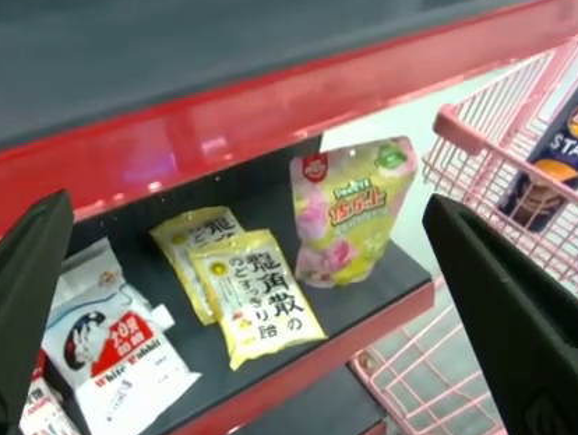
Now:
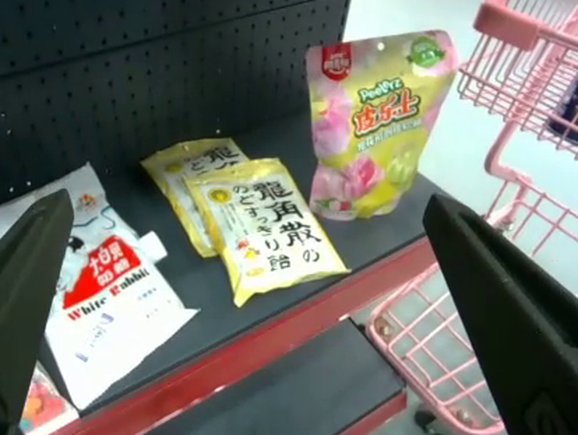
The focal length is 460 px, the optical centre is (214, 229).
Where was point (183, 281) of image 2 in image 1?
[188, 347]
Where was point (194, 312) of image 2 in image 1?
[197, 376]
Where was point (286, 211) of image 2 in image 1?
[275, 283]
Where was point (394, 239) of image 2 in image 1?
[367, 306]
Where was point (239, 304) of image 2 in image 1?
[234, 368]
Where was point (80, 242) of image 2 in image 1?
[102, 317]
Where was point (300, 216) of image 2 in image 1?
[286, 287]
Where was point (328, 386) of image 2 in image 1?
[316, 417]
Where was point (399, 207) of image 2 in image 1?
[372, 275]
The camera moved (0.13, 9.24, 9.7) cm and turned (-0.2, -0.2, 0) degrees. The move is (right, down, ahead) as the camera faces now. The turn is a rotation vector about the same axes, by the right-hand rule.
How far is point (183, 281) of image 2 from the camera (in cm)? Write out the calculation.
Match in image 1: (188, 347)
Lens distortion: small
Corrected for the turn = (188, 347) rotated by (0.2, 0.2, 0) degrees = (190, 345)
Disparity in y = 345 - 281 = 64 px
Pixels from centre = 345 - 229 = 116 px
Depth = (focal length × move down - pixels from centre × move ahead) / disparity = (460 × 9.24 - 116 × 9.7) / 64 = (4250.4 - 1125.2) / 64 = 3125.2 / 64 = 48.8 cm
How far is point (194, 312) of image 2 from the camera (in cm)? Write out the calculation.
Match in image 1: (197, 376)
Lens distortion: small
Corrected for the turn = (197, 376) rotated by (0.2, 0.2, 0) degrees = (199, 374)
Disparity in y = 374 - 312 = 62 px
Pixels from centre = 374 - 229 = 145 px
Depth = (focal length × move down - pixels from centre × move ahead) / disparity = (460 × 9.24 - 145 × 9.7) / 62 = (4250.4 - 1406.5) / 62 = 2843.9 / 62 = 45.9 cm
